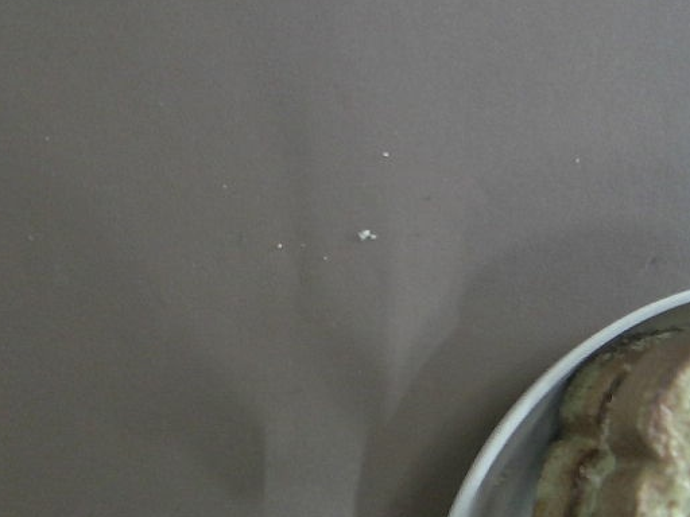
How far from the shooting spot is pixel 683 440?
137mm

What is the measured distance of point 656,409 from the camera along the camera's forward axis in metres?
0.14

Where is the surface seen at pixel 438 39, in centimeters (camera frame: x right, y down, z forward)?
(2.7, -6.4, 18.2)

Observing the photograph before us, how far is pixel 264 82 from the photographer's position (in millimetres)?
175

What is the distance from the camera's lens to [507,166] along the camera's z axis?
7.35 inches

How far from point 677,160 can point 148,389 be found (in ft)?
0.57

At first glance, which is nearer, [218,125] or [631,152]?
[218,125]

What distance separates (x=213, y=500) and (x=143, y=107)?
10.9 centimetres

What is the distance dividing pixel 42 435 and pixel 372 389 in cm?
8.9

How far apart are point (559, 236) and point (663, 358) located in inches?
2.15

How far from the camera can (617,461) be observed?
14.5 cm

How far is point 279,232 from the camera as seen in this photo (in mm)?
177

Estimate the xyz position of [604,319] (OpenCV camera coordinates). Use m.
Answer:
(0.082, 0.019, 0.193)

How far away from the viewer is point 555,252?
0.624 ft

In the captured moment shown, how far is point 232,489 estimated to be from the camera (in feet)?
0.58

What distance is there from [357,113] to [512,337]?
0.267 feet

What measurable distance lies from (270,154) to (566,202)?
0.09 meters

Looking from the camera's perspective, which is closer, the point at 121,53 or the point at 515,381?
the point at 121,53

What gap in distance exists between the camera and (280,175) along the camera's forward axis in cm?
17.6

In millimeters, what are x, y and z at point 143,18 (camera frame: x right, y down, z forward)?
(-53, -63, 169)

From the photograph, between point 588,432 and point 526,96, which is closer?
point 588,432
